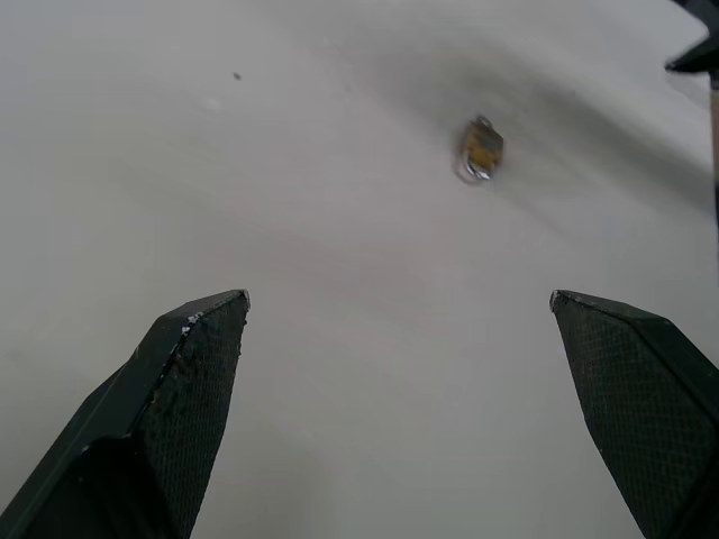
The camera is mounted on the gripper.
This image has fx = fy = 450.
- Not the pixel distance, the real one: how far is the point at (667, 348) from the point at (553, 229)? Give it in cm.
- 18.0 centimetres
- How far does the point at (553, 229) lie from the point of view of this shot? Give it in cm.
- 23.5 centimetres
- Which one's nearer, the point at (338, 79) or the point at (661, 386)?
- The point at (661, 386)
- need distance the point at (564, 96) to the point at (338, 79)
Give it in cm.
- 17.1 centimetres
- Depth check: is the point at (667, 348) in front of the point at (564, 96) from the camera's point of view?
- Yes
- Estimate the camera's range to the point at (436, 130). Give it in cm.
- 24.2 centimetres
